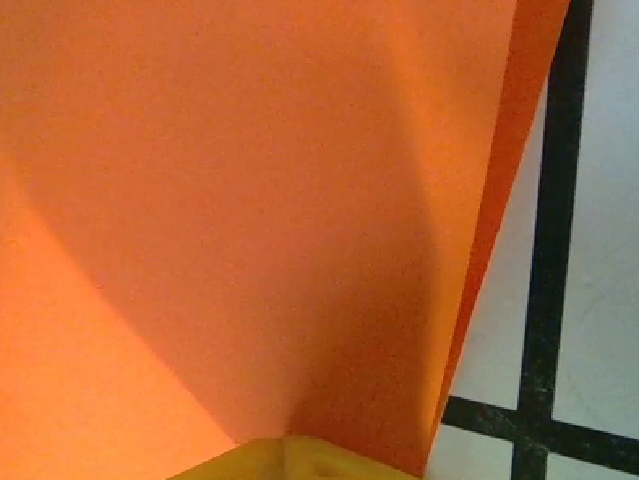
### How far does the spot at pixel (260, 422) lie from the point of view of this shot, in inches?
around 3.8 in

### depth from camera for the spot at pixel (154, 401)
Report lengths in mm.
around 106 mm

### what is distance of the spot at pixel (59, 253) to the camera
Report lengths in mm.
around 116 mm

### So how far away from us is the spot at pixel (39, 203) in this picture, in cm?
around 11.8 cm

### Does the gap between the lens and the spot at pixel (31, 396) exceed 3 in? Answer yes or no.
yes

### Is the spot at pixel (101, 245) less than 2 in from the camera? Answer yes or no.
no

